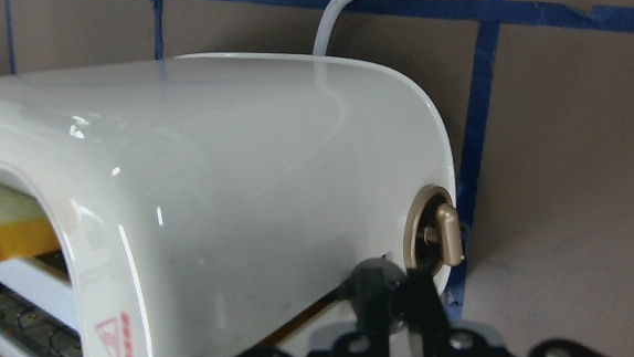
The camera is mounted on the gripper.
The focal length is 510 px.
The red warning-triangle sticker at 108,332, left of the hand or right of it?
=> left
